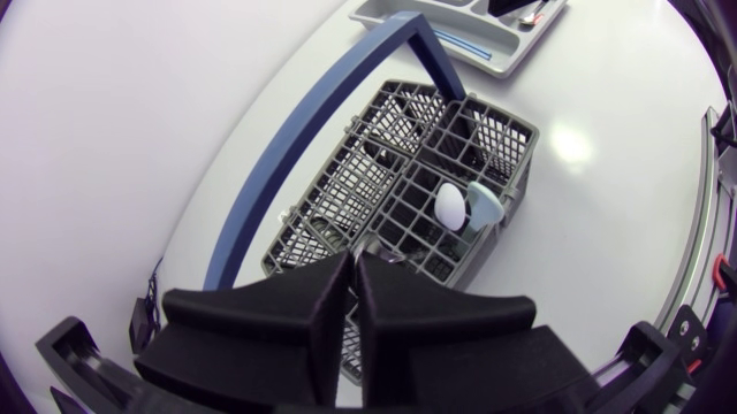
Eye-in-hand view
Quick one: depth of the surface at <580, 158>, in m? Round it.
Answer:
about 0.21 m
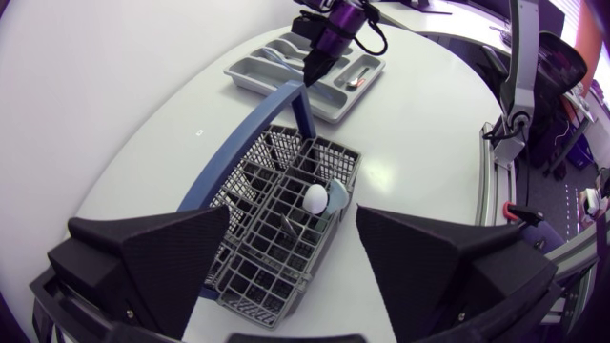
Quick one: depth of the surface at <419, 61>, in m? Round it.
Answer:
about 0.56 m
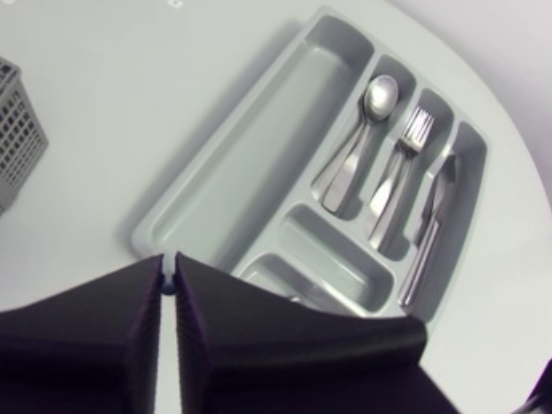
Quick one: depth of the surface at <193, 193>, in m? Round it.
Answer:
about 0.33 m
